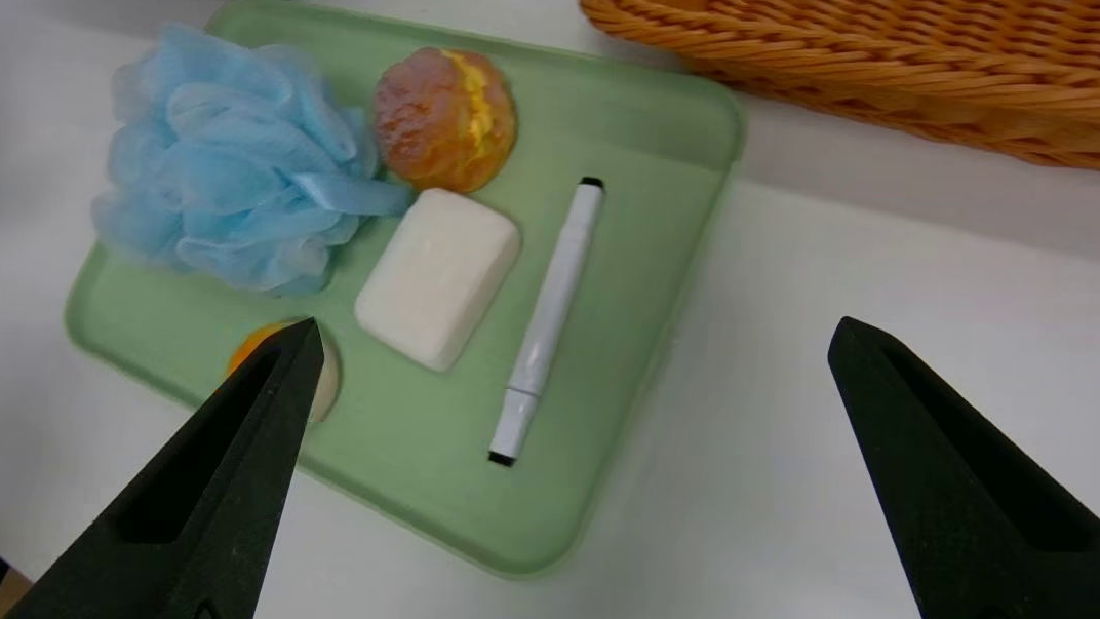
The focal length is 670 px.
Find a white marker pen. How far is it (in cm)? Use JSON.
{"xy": [577, 232], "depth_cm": 33.6}
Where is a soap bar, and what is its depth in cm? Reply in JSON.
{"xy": [454, 247], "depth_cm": 34.1}
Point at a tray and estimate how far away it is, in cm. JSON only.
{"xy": [636, 126], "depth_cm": 35.6}
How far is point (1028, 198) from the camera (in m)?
0.292
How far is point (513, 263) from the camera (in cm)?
35.5
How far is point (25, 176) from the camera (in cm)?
50.7
